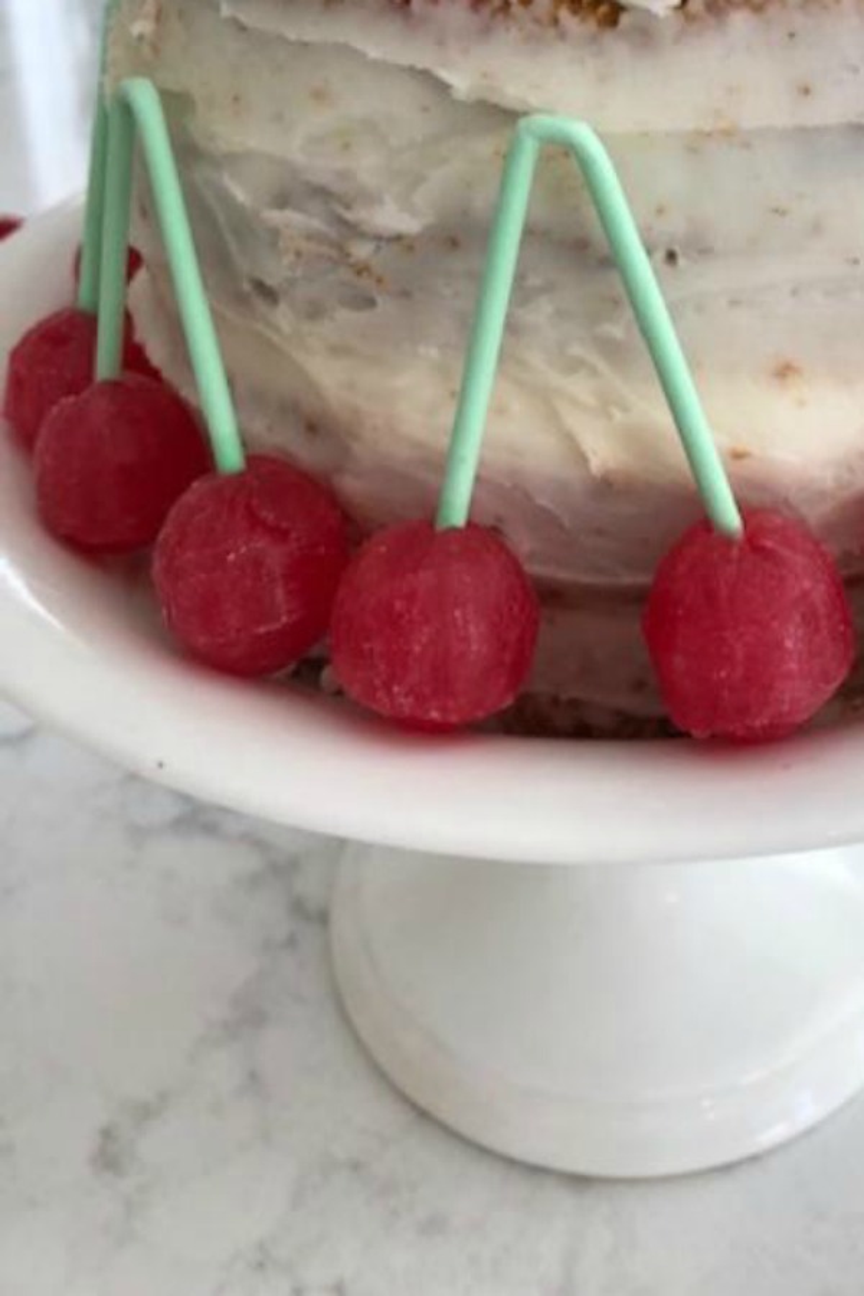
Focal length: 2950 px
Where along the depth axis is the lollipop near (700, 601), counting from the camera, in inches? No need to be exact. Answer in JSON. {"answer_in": 15}
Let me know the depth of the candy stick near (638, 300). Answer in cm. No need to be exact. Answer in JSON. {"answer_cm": 37}
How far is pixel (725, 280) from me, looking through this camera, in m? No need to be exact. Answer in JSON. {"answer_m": 0.38}
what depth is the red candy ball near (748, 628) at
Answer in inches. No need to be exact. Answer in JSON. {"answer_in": 15}
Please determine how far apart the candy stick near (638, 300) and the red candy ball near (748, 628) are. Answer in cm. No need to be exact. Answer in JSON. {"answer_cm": 4}
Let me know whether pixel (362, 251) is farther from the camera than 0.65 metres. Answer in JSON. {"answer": false}
